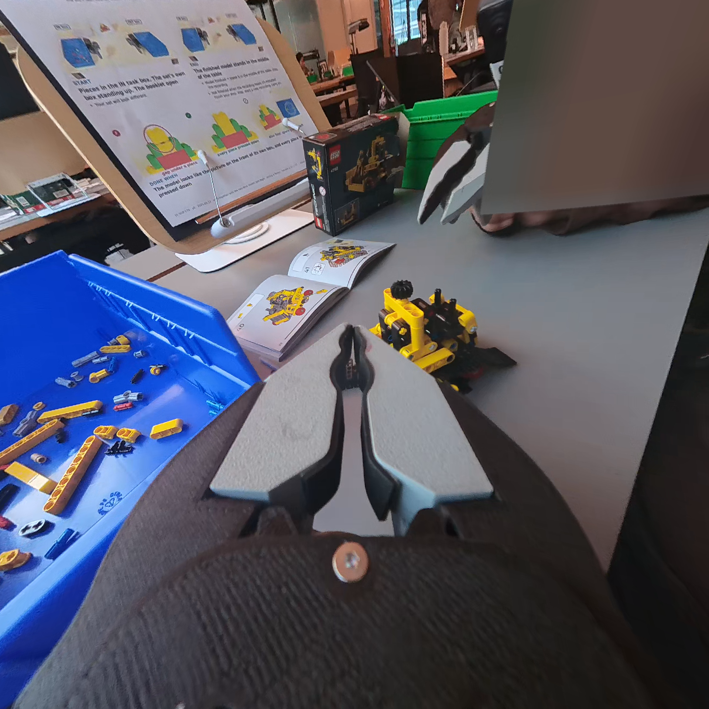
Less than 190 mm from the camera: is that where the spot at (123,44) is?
No

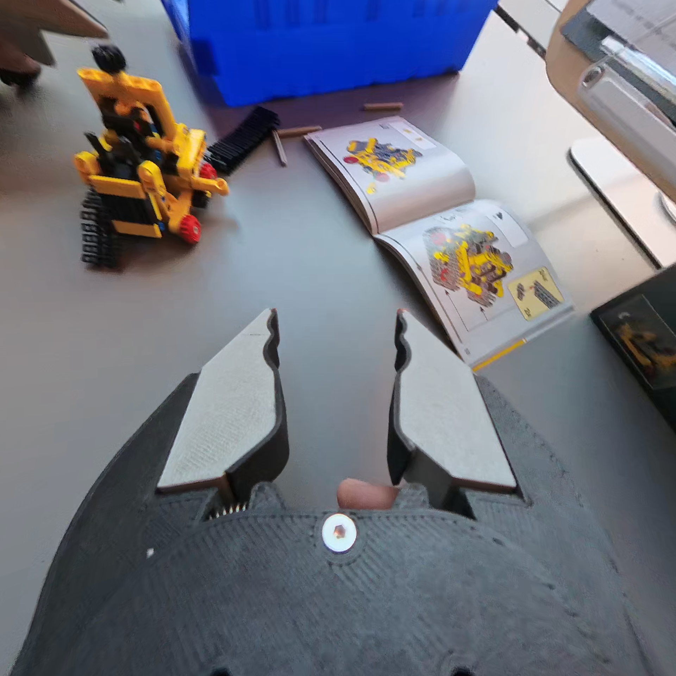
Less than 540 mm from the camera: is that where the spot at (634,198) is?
Yes

